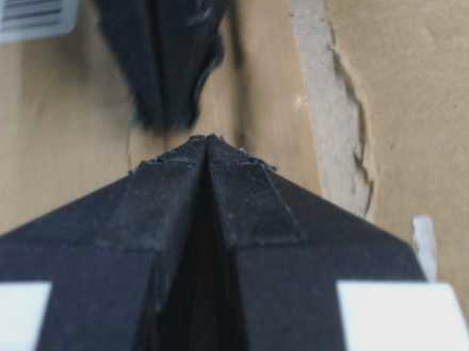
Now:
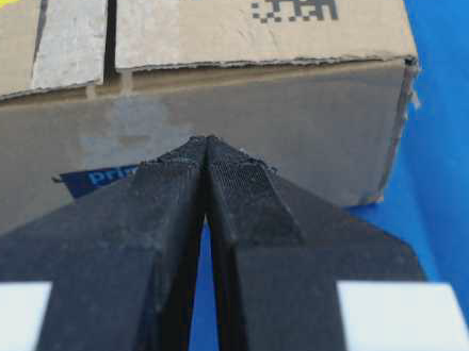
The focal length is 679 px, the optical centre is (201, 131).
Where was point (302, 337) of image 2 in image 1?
on the gripper
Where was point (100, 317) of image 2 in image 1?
on the gripper
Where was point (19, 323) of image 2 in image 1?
on the gripper
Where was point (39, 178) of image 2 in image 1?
out of view
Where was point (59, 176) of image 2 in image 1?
out of view
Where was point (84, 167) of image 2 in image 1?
out of view
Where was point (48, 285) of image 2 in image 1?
on the gripper
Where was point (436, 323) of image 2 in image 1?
on the gripper
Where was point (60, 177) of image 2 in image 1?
out of view
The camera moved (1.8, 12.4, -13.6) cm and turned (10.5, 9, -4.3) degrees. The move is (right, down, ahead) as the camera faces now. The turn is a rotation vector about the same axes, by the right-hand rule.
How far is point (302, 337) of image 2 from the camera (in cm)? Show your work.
Match in image 1: it moves with the camera, so can't triangulate
Depth ≈ 6.0 cm
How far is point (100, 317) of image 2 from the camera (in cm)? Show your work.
Match in image 1: it moves with the camera, so can't triangulate
Depth ≈ 6.2 cm
